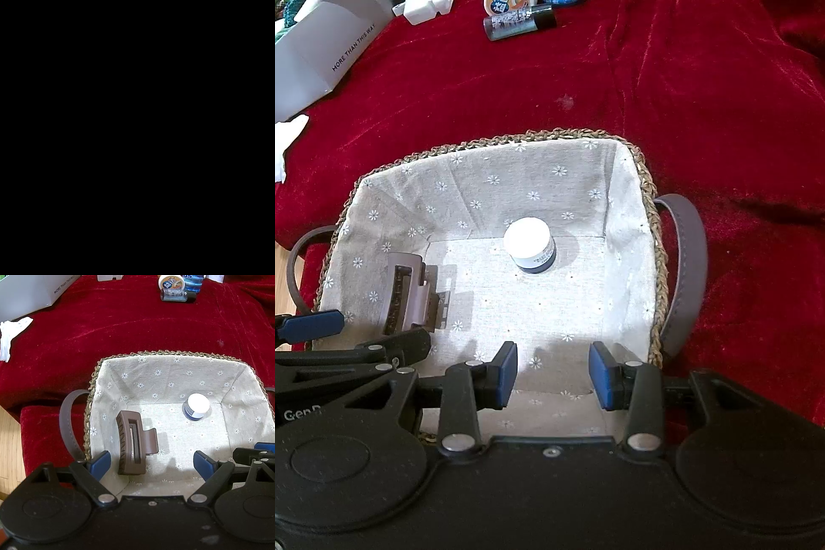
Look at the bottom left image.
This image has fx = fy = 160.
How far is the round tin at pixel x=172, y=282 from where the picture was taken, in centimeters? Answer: 23.8cm
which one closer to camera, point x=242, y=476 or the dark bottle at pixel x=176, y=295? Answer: point x=242, y=476
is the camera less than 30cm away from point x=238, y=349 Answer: yes
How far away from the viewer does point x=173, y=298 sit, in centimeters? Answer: 24.9cm
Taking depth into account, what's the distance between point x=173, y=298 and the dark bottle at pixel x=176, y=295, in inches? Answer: 0.4in
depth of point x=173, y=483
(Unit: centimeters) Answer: 21.6cm
